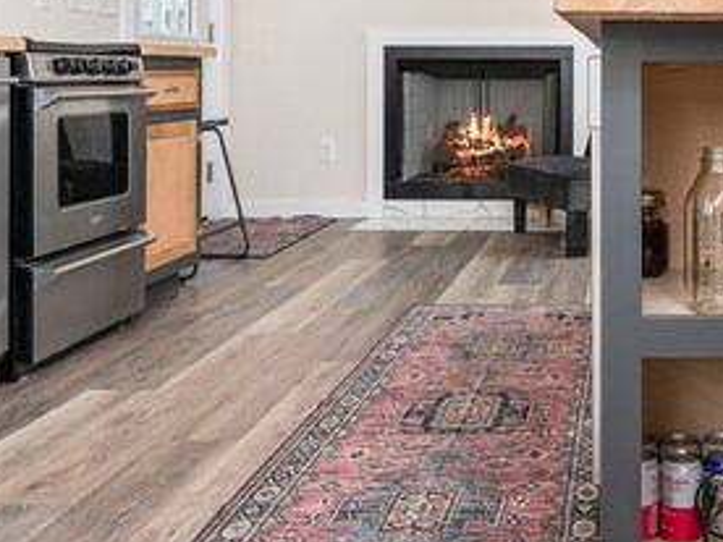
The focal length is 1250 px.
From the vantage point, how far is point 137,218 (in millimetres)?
3990

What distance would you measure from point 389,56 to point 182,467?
449 cm

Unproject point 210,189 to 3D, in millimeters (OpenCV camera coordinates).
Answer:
(-816, -446, 6866)

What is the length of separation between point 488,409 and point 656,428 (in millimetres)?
1158

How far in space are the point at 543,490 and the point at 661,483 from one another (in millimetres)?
688

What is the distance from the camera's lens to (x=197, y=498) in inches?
94.6

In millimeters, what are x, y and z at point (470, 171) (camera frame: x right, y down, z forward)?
(605, -553, 6910)

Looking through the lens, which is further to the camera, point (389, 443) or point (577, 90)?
point (577, 90)

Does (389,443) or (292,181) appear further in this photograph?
(292,181)

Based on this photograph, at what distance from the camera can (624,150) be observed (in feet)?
4.81

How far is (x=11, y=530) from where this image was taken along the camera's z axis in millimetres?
2248

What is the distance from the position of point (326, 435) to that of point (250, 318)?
4.57 feet

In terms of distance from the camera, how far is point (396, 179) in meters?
6.89

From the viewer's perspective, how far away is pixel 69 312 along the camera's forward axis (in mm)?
3484

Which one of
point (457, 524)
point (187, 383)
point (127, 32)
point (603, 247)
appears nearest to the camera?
point (603, 247)

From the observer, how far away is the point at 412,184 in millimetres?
6868

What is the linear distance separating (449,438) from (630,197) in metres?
1.40

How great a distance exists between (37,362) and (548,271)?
8.00ft

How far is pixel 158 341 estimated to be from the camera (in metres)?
3.80

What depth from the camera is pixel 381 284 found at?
481 cm

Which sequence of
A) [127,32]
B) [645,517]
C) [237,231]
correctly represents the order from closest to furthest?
[645,517] → [127,32] → [237,231]

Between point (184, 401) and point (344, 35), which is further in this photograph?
point (344, 35)

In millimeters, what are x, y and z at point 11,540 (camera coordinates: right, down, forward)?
(-585, 450, 2198)
